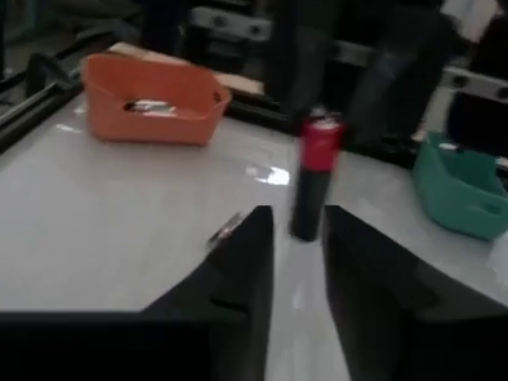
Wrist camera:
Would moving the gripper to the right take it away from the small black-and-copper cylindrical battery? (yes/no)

no

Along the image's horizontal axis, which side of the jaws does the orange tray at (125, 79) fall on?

left

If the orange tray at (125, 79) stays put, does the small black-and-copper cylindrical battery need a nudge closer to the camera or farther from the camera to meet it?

farther

